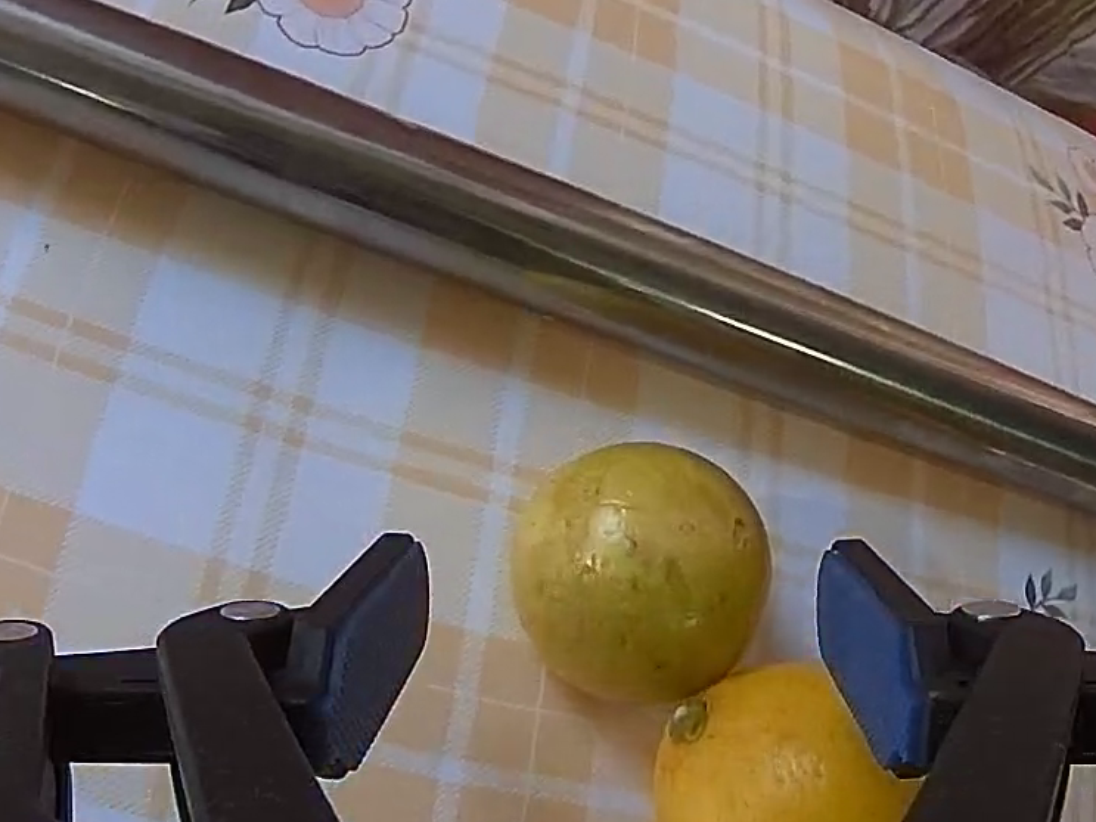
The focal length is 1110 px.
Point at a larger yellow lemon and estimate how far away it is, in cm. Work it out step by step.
Position in the image: (636, 555)
Endpoints: (509, 571), (769, 571)
Size in pixels = 769 − 509 = 260 px
Real size ≈ 4.6 cm
Depth = focal length × real size ÷ size in pixels = 1110 × 4.6 ÷ 260 = 19.6 cm
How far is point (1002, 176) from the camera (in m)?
0.345
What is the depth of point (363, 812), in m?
0.176
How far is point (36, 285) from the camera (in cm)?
19.1
